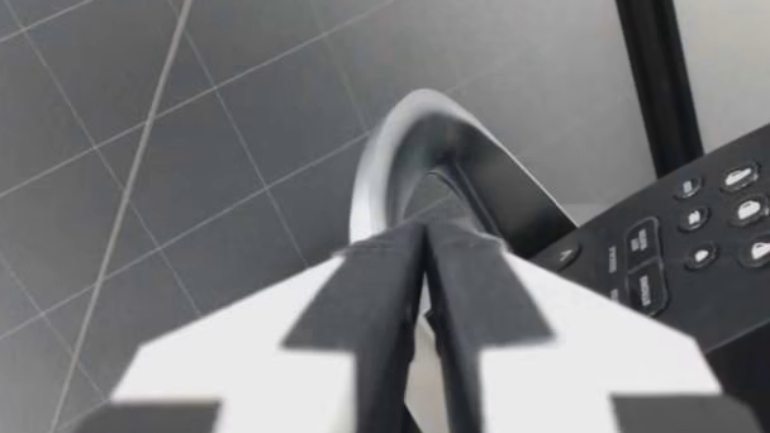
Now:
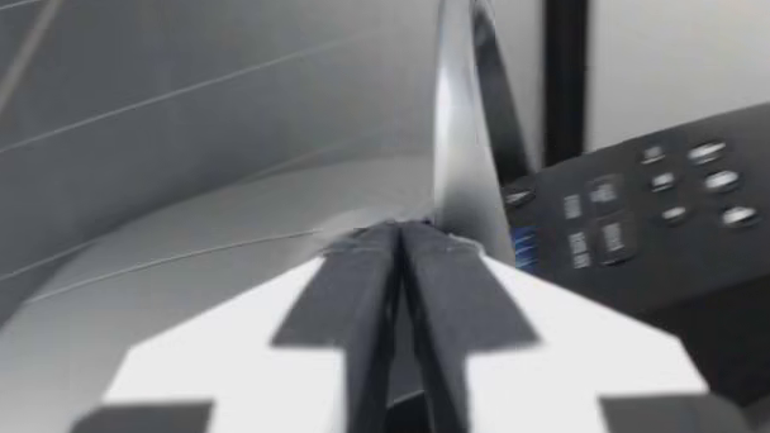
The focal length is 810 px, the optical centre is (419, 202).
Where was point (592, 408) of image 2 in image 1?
on the gripper
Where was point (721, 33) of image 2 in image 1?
out of view
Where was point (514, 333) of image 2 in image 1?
on the gripper
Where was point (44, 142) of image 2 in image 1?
[161, 249]
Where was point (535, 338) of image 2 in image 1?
on the gripper
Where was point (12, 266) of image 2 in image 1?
hidden
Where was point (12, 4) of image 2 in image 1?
[112, 136]
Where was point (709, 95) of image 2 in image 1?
out of view
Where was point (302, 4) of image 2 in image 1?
[377, 80]
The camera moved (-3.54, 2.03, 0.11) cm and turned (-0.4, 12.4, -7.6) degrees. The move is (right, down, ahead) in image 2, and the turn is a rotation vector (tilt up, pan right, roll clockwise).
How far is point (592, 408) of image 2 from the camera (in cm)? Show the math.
Same point in image 1: it moves with the camera, so can't triangulate
Depth ≈ 5.9 cm
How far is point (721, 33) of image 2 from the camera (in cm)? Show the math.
Same point in image 1: out of view, so can't triangulate
Depth ≈ 47.7 cm
